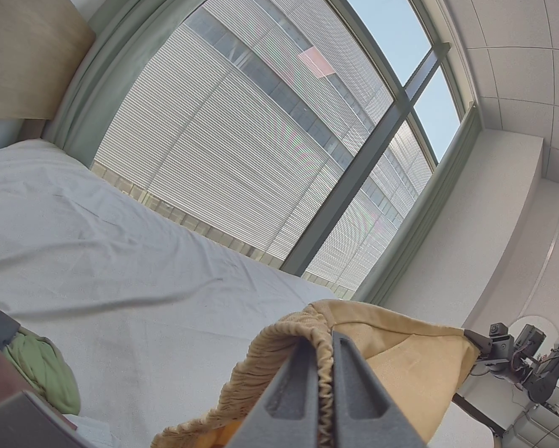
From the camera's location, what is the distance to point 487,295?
4.856 feet

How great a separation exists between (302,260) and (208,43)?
55.82 inches

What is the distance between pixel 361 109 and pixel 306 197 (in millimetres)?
779

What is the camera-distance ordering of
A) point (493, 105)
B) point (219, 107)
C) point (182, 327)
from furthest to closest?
point (493, 105), point (219, 107), point (182, 327)

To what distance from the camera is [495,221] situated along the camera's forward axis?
1415mm

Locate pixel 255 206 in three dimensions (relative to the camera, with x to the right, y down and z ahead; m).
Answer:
(-0.151, -0.107, 1.365)

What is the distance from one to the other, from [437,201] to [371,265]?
944 millimetres

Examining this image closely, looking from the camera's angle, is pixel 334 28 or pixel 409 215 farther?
pixel 409 215

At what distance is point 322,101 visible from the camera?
4.234 ft

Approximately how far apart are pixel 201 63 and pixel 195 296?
1.085 metres

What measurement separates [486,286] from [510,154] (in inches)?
58.83

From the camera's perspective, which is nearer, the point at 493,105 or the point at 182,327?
the point at 182,327

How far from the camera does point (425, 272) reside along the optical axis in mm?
1768

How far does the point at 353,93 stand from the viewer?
53.03 inches

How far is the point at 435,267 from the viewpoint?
1.714m

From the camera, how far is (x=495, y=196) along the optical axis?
148.1 centimetres

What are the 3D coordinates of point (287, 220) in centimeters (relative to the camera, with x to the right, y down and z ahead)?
(5.5, -2.3, 149.6)

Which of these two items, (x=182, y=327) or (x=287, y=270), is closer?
(x=182, y=327)

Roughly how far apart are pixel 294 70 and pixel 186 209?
101.9cm

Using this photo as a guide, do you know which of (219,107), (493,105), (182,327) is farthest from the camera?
(493,105)

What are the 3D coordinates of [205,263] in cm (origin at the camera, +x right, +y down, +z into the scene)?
(-29.2, 15.3, 84.3)

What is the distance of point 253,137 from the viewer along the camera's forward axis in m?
1.212

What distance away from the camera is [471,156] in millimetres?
1822
